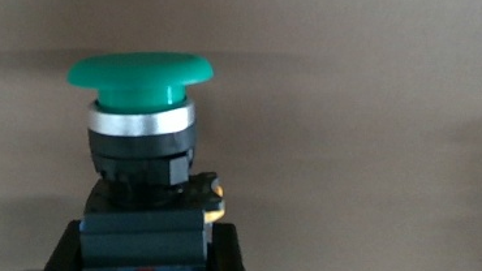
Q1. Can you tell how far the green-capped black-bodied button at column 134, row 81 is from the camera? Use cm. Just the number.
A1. 12.7

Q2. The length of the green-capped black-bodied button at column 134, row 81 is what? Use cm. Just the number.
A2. 3.4

